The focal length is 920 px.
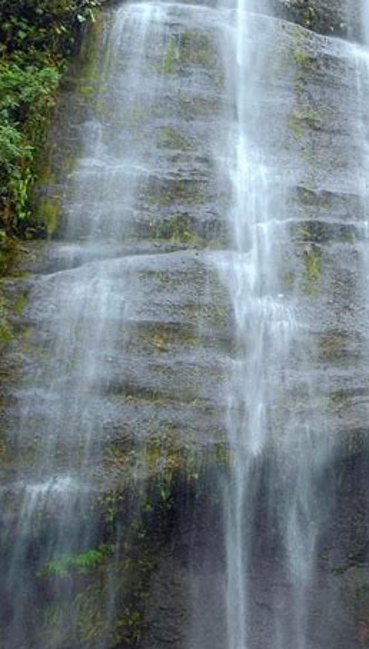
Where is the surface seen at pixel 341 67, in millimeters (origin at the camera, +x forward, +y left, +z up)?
(15432, -2637, 4323)

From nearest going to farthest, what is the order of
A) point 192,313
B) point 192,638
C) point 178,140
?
1. point 192,638
2. point 192,313
3. point 178,140

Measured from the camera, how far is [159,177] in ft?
42.7

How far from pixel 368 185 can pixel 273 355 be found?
11.9ft

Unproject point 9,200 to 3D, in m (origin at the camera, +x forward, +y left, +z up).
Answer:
(12.47, 2.33, 1.65)

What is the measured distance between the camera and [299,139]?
45.9 ft

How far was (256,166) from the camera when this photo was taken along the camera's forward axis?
44.0 feet

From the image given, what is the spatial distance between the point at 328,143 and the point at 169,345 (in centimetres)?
480

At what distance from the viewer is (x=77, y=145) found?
1344 cm

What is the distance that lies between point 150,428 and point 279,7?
9429mm

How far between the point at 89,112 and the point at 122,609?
24.6 ft

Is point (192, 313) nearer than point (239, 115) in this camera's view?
Yes

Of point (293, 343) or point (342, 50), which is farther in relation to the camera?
point (342, 50)

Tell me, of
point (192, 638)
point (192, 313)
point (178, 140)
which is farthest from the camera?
point (178, 140)

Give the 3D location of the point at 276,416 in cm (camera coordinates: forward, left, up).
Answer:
(1069, -108, -107)

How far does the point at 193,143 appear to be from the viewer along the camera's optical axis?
13.6 metres

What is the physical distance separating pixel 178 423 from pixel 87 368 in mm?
1295

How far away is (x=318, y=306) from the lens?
1181 centimetres

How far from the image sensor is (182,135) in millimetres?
13718

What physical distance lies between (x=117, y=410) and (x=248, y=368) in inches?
66.9

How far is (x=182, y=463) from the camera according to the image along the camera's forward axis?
10173mm

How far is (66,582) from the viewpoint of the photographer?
977 cm

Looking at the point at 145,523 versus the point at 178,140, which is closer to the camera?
the point at 145,523
